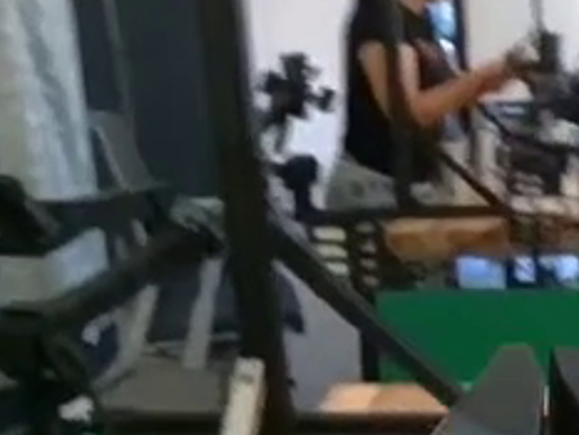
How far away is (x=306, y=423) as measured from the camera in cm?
89.1

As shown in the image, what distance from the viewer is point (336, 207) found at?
2.379 m

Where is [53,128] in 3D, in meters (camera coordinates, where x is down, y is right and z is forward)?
(-0.344, -0.881, 3.474)

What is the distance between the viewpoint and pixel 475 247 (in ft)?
6.333

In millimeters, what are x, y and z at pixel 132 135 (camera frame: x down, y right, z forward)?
(-337, -615, 3627)

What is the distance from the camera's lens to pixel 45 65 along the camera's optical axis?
3.478m

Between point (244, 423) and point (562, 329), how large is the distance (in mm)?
1082

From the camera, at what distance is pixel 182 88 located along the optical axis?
144.52 inches

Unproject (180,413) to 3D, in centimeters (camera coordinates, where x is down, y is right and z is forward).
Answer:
(20.9, -11.0, 90.6)

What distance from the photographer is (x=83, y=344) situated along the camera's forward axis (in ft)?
3.116

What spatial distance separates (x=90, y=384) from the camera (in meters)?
0.935

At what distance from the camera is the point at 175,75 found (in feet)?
12.025

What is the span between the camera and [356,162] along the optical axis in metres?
2.439
